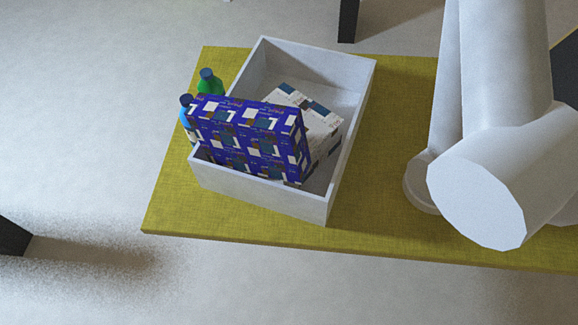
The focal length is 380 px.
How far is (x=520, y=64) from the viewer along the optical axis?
353 millimetres

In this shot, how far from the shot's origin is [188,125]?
0.837m

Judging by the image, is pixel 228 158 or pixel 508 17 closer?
pixel 508 17

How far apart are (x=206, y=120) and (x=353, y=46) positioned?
1672mm

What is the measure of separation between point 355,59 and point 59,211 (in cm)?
147.7

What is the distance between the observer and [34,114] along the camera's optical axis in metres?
1.978

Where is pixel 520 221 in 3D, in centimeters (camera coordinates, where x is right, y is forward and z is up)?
(19.1, 31.0, -4.9)

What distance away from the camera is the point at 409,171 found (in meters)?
0.786

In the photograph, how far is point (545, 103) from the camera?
346mm

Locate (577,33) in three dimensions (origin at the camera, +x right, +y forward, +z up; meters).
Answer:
(0.695, 0.908, 0.310)

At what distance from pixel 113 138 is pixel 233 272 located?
93.8 centimetres

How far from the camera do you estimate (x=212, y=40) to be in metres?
2.234

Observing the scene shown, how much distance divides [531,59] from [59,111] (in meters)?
2.181

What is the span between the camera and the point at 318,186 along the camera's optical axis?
33.74 inches

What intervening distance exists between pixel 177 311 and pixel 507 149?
1387 mm

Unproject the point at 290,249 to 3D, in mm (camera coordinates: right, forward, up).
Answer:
(7, 1538, -357)

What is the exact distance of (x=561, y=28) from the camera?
85.83 inches

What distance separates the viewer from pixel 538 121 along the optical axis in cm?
33.6

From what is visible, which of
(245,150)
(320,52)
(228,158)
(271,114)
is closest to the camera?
(271,114)

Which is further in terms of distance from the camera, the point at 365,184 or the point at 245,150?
the point at 365,184

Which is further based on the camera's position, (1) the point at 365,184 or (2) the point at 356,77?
(2) the point at 356,77

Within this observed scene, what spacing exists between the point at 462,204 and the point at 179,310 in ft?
4.341

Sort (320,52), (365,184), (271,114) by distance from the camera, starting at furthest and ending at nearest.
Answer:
(320,52) → (365,184) → (271,114)
